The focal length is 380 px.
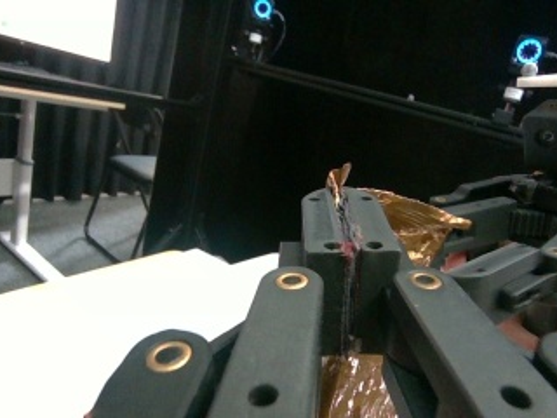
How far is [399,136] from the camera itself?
109.2 centimetres

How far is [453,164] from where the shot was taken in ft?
3.323

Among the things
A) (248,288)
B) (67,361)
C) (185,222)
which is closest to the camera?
(67,361)

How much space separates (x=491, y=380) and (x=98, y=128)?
2.486 metres

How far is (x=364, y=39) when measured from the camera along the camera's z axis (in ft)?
4.407

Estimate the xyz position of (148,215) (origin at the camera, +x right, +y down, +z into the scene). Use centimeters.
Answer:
(-51.5, 2.4, 153.6)

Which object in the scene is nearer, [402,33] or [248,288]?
[248,288]

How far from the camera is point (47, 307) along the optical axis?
42.6 centimetres

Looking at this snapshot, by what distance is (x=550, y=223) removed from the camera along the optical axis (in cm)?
18.8

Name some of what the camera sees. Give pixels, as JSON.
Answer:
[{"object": "foil", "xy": [418, 225]}]

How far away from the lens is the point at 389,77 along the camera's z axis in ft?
4.234

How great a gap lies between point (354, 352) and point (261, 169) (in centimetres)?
130.4

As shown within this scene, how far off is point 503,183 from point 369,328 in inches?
7.58

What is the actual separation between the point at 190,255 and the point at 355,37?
1.102 metres

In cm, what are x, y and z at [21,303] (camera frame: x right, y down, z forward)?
(-27.7, 10.3, 42.1)

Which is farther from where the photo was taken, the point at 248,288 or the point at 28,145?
the point at 28,145

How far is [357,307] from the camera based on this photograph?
0.078m

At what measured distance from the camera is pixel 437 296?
2.54 inches
